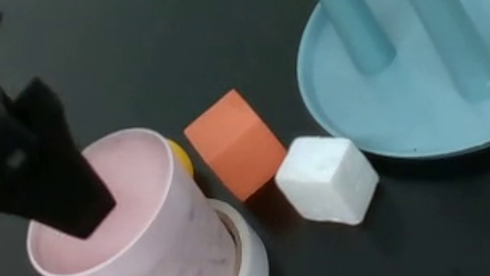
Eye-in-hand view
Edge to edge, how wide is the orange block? 0.043 m
